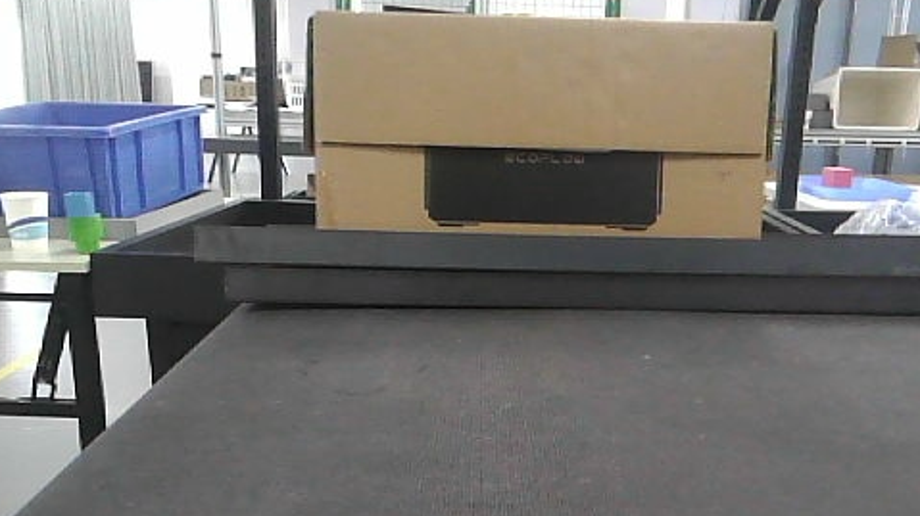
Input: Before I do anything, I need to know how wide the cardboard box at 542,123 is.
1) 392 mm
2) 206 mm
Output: 2
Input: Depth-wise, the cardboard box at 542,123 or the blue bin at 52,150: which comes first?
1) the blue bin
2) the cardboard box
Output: 2
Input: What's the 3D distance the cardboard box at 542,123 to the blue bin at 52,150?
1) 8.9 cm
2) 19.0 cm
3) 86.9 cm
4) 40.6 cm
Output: 3
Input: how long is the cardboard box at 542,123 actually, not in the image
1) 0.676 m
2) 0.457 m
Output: 2
